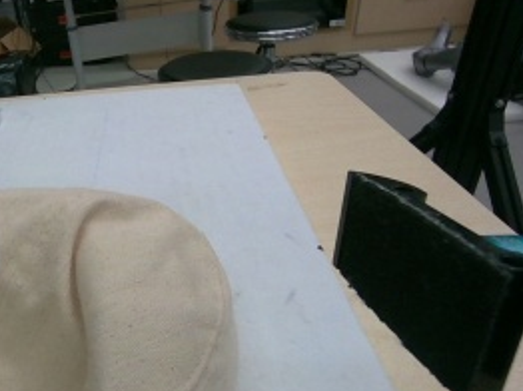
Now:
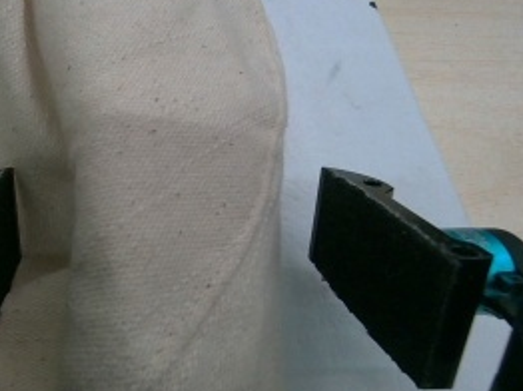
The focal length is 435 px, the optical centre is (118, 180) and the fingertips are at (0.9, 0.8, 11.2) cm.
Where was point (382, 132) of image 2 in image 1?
[328, 339]
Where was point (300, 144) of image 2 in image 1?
[265, 351]
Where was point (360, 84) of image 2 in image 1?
[309, 305]
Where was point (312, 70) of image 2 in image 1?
[273, 296]
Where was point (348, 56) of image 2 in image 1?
[300, 286]
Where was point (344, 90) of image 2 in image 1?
[297, 310]
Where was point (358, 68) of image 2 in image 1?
[308, 294]
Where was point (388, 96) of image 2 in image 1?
[332, 312]
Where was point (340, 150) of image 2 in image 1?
[294, 354]
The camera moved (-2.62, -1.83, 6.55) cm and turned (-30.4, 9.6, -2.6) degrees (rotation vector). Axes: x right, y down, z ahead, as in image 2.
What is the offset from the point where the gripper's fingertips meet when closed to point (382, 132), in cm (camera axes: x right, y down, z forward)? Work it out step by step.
Match in image 1: (328, 339)
Lens distortion: small
Without the rotation = (328, 339) rotated by (30.4, -9.6, 2.6) degrees = (234, 105)
Disparity in x = 234 - 382 = -148 px
Pixels from centre = 234 - 118 = 116 px
Depth = (focal length * move right - pixels from centre * move ahead) / disparity = (435 * (-2.62) - 116 * 6.55) / (-148) = (-1139.7 - 759.8) / (-148) = -1899.5 / (-148) = 12.8 cm
Right of the camera = (x - centre x) * depth / focal length = (382 - 118) * 12.8 / 435 = 7.8 cm
Down from the camera = (y - centre y) * depth / focal length = (132 - 180) * 12.8 / 435 = -1.4 cm
Offset = (right, down, depth) - fingertips = (7.8, -1.4, 12.8) - (0.9, 0.8, 11.2) = (6.9, -2.2, 1.6) cm
Would the fingertips close on that exact spot? no
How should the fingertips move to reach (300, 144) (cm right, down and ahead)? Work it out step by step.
Match in image 1: (265, 351)
Lens distortion: small
Without the rotation = (265, 351) rotated by (30.4, -9.6, 2.6) degrees = (178, 114)
Disparity in x = 178 - 300 = -122 px
Pixels from centre = 178 - 118 = 60 px
Depth = (focal length * move right - pixels from centre * move ahead) / disparity = (435 * (-2.62) - 60 * 6.55) / (-122) = (-1139.7 - 393) / (-122) = -1532.7 / (-122) = 12.6 cm
Right of the camera = (x - centre x) * depth / focal length = (300 - 118) * 12.6 / 435 = 5.3 cm
Down from the camera = (y - centre y) * depth / focal length = (144 - 180) * 12.6 / 435 = -1.0 cm
Offset = (right, down, depth) - fingertips = (5.3, -1.0, 12.6) - (0.9, 0.8, 11.2) = (4.4, -1.8, 1.4) cm
Would the fingertips close on that exact spot? no
